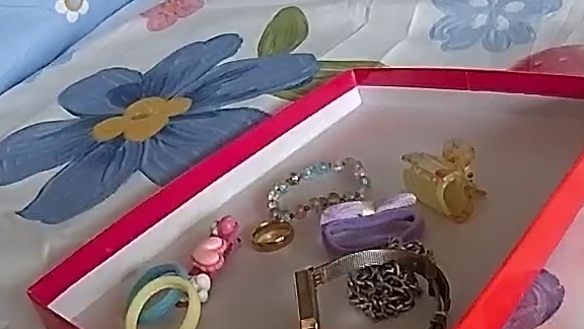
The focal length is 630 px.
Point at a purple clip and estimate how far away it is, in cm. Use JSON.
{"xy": [349, 225], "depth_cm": 29.9}
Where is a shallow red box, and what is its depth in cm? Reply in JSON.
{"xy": [372, 106], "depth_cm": 44.4}
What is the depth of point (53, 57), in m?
0.63
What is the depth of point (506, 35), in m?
0.48
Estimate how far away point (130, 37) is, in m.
0.63
